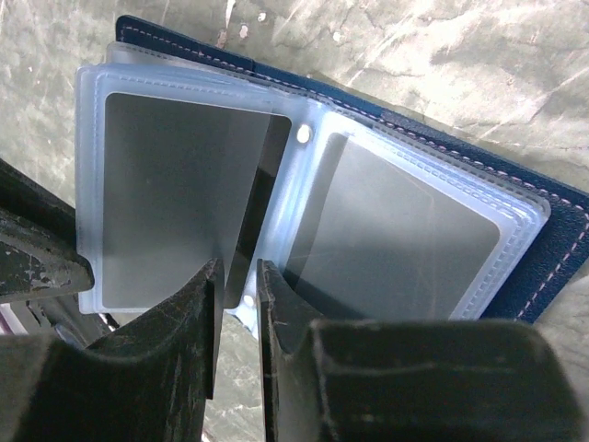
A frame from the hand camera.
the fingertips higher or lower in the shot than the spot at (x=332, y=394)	higher
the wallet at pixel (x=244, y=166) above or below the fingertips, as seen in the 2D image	above
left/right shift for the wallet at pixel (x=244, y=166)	0.002 metres to the right
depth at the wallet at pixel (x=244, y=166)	0.130 metres
